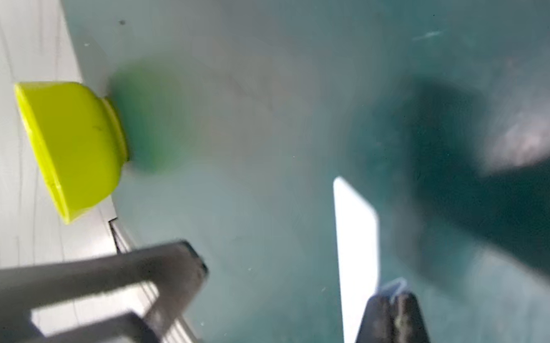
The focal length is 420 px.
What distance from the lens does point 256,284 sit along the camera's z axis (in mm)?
253

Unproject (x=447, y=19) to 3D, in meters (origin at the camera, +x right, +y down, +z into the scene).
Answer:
(0.038, -0.031, 0.084)

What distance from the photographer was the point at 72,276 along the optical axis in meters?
0.153

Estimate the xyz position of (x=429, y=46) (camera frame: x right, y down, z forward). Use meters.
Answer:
(0.036, -0.027, 0.091)

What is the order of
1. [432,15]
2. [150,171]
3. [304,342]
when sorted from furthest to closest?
[150,171] > [304,342] > [432,15]

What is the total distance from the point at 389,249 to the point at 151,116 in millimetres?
219

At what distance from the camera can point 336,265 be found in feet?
0.560

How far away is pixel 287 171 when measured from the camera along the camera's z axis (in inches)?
6.87

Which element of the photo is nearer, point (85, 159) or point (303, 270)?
point (303, 270)

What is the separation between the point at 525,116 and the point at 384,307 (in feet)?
0.164

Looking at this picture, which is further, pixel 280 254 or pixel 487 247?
pixel 280 254

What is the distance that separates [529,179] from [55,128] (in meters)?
0.351

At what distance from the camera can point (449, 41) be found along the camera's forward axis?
0.282 feet

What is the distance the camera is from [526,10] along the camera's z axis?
68 mm

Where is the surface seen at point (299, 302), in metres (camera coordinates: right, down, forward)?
(0.014, 0.055, 0.214)

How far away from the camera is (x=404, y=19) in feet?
0.309

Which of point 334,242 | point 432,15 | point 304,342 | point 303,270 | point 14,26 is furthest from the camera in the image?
point 14,26

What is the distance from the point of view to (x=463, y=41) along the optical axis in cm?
8.3

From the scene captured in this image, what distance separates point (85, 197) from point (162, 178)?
0.075 metres

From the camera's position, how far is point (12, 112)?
50.1 cm

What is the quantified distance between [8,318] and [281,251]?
0.317ft

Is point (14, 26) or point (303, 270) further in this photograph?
point (14, 26)
